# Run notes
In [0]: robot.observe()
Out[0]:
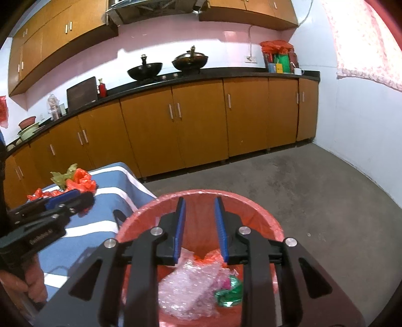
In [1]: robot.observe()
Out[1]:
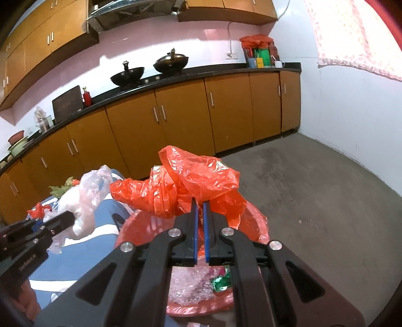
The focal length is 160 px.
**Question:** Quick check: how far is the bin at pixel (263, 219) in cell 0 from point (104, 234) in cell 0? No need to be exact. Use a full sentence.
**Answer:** The segment joining the bin at pixel (263, 219) in cell 0 and point (104, 234) in cell 0 has a length of 291 millimetres.

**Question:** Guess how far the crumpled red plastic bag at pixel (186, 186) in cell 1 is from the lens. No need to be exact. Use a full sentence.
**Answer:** In camera coordinates, the crumpled red plastic bag at pixel (186, 186) in cell 1 has a depth of 117 millimetres.

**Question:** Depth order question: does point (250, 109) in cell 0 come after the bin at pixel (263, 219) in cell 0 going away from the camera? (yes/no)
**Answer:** Yes

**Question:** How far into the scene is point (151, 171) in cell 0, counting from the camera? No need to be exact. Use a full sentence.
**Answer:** In camera coordinates, point (151, 171) in cell 0 has a depth of 1209 millimetres.

